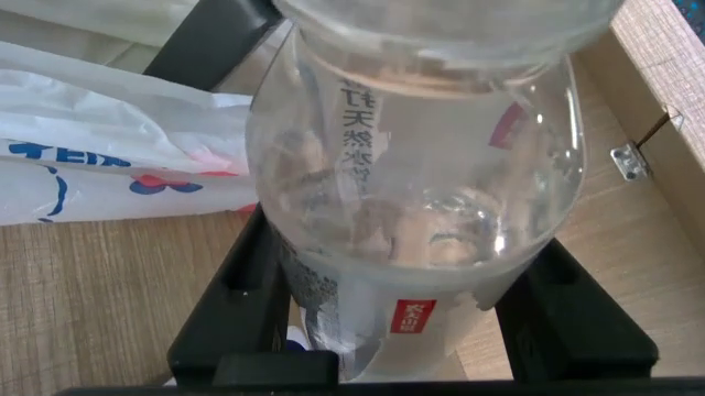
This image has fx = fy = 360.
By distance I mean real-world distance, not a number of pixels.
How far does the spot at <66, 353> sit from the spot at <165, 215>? I get 70 mm.
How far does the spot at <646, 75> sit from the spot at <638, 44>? I get 18 mm.
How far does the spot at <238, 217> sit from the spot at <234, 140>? I get 67 mm.
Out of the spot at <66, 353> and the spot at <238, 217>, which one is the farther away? That's the spot at <238, 217>.
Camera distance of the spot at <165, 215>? 180 mm or so.
